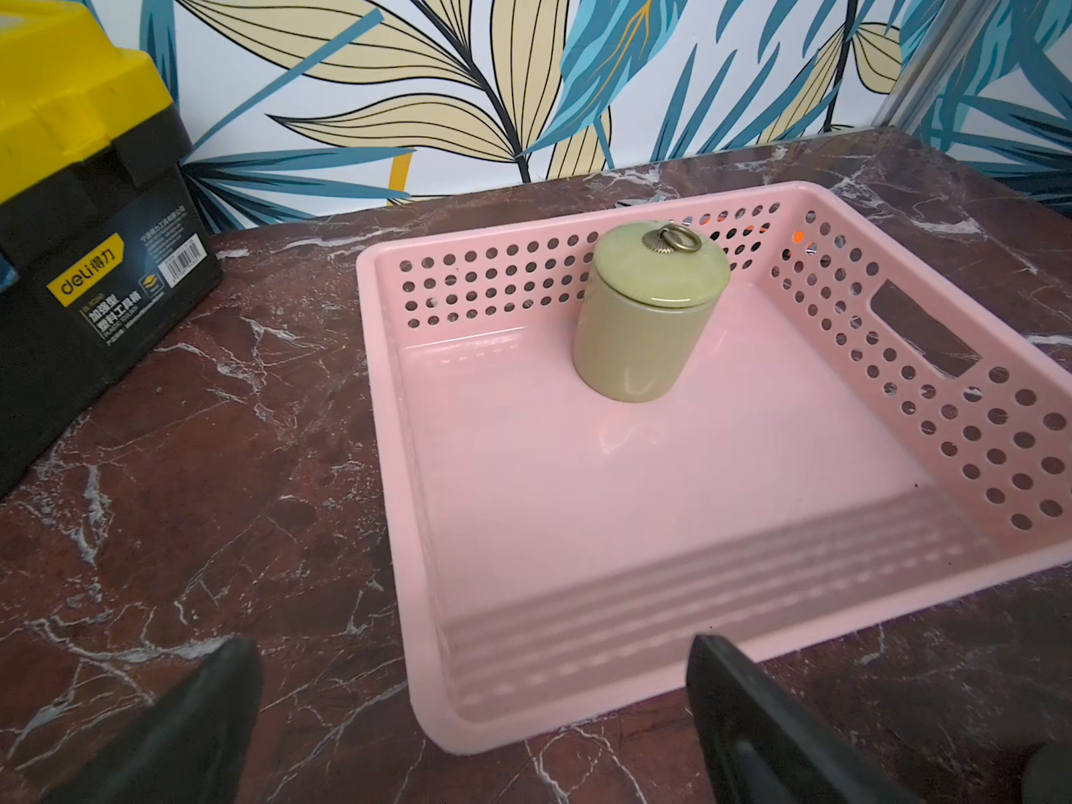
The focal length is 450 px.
Checking: how far is the tea canister from my camera right now? 25.3 cm
Determine the physical width of the tea canister. 7.5 cm
depth from camera for the pink basket 27.9 cm
